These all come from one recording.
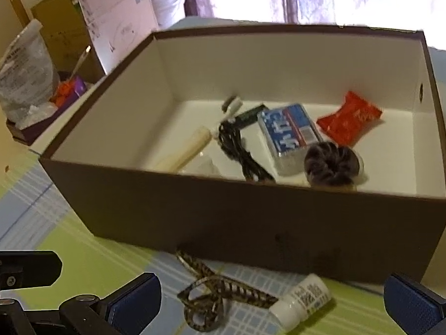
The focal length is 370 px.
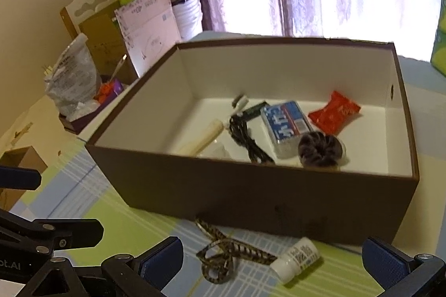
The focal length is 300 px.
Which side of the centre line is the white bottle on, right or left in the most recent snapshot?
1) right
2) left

1

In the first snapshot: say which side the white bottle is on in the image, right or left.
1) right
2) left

1

